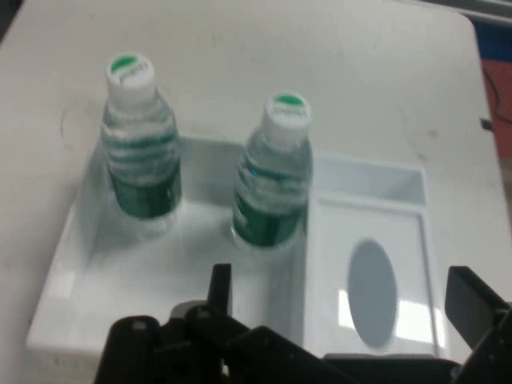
(1) Wider than 10 mm? I mean the cap at <130, 71>.
A. Yes
B. No
Solution: A
(2) depth of the cap at <130, 71>
A. 511 mm
B. 824 mm
C. 317 mm
D. 197 mm
Solution: C
